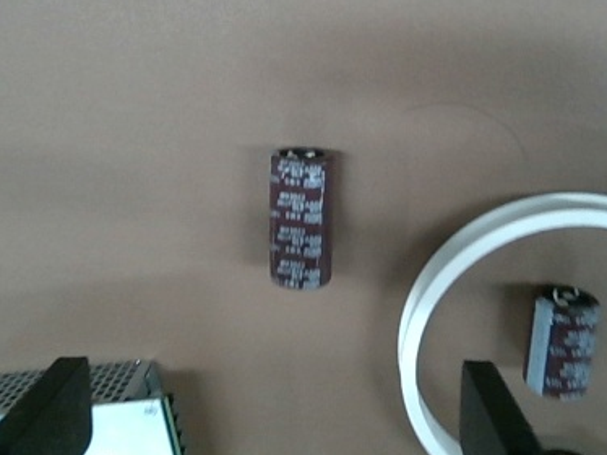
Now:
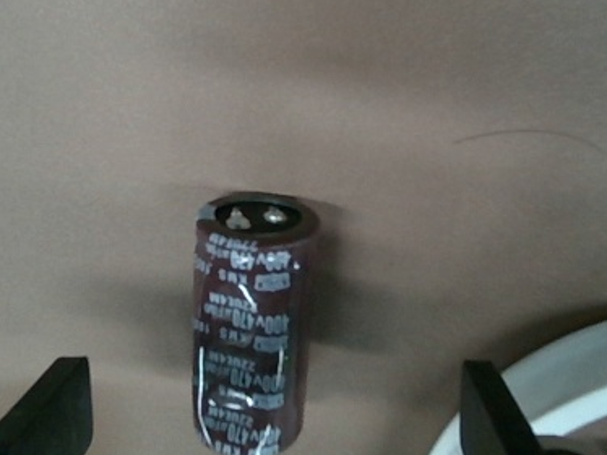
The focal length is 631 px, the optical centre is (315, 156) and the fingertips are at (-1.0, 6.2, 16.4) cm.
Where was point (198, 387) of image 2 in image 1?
[273, 251]
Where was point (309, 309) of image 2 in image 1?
[331, 206]
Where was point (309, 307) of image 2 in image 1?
[331, 205]
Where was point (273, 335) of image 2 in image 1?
[314, 213]
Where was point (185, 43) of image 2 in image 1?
[258, 67]
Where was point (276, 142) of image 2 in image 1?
[308, 119]
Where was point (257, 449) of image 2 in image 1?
[308, 282]
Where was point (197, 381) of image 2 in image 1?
[272, 247]
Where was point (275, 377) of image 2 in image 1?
[316, 237]
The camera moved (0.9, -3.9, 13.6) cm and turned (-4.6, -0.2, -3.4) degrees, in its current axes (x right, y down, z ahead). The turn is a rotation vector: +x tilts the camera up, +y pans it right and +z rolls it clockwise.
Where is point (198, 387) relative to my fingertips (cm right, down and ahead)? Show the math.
Same point in image 1: (273, 251)
Lens distortion: small
With the camera's turn undone = (273, 251) rotated by (4.6, 0.2, 3.4) degrees = (272, 197)
Parallax in y = 197 − 387 = -190 px
Pixels from centre = 197 − 156 = 41 px
Depth = (focal length × move down − pixels from centre × move ahead) / parallax = (631 × (-3.9) − 41 × 13.6) / (-190) = (-2460.9 − 557.6) / (-190) = -3018.5 / (-190) = 15.9 cm
Right of the camera = (x − centre x) × depth / focal length = (198 − 315) × 15.9 / 631 = -2.9 cm
Down from the camera = (y − centre y) × depth / focal length = (387 − 156) × 15.9 / 631 = 5.8 cm
From the fingertips = (right, down, depth) − fingertips = (-2.9, 5.8, 15.9) − (-1.0, 6.2, 16.4) = (-1.9, -0.4, -0.5) cm
Between the fingers? yes
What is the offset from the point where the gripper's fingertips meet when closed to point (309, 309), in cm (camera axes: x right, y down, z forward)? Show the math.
Same point in image 1: (331, 206)
Lens distortion: small
With the camera's turn undone = (331, 206) rotated by (4.6, 0.2, 3.4) degrees = (332, 156)
Parallax in y = 156 − 309 = -153 px
Pixels from centre = 156 − 156 = 0 px
Depth = (focal length × move down − pixels from centre × move ahead) / parallax = (631 × (-3.9) − 0 × 13.6) / (-153) = (-2460.9 − 0) / (-153) = -2460.9 / (-153) = 16.1 cm
Right of the camera = (x − centre x) × depth / focal length = (309 − 315) × 16.1 / 631 = -0.2 cm
Down from the camera = (y − centre y) × depth / focal length = (309 − 156) × 16.1 / 631 = 3.9 cm
From the fingertips = (right, down, depth) − fingertips = (-0.2, 3.9, 16.1) − (-1.0, 6.2, 16.4) = (0.8, -2.3, -0.3) cm
Between the fingers? no
